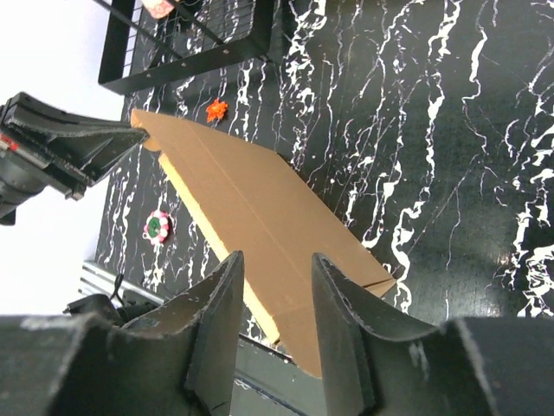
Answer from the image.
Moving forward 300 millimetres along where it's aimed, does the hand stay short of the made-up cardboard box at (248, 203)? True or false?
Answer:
false
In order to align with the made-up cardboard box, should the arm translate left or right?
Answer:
left
